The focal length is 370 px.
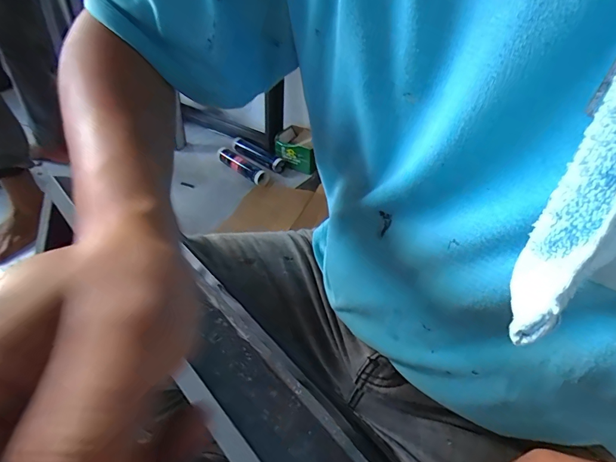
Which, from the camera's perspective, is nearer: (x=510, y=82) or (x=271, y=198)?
(x=510, y=82)

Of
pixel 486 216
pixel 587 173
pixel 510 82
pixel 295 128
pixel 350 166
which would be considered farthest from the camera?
pixel 295 128

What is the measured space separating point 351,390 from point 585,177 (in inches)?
10.72

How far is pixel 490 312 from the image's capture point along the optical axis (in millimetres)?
215

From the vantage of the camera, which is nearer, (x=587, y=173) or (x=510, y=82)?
(x=587, y=173)

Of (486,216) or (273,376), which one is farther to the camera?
(273,376)

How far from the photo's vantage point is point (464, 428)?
0.281 meters

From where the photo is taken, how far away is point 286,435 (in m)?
0.200

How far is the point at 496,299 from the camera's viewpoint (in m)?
0.211

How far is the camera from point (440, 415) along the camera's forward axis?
0.290 m

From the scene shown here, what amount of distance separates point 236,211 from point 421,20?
92.1cm

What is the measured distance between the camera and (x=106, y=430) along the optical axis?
0.082 metres

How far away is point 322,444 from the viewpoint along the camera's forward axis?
20.4 centimetres

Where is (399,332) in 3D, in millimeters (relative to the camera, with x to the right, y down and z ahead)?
(68, 75, 278)

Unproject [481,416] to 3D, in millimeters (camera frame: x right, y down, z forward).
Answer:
(119, 127, 256)

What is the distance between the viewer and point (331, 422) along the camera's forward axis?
0.210 metres

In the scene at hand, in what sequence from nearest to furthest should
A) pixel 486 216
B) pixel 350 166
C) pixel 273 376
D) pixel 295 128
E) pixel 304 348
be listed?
pixel 486 216
pixel 273 376
pixel 350 166
pixel 304 348
pixel 295 128

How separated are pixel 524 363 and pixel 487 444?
8.9 cm

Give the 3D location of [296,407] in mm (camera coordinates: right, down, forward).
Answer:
(-6, 104, 220)

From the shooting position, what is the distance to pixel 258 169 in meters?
1.157

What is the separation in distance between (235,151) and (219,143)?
7.4cm

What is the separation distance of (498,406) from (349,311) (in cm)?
12.5

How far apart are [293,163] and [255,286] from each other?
2.800 feet
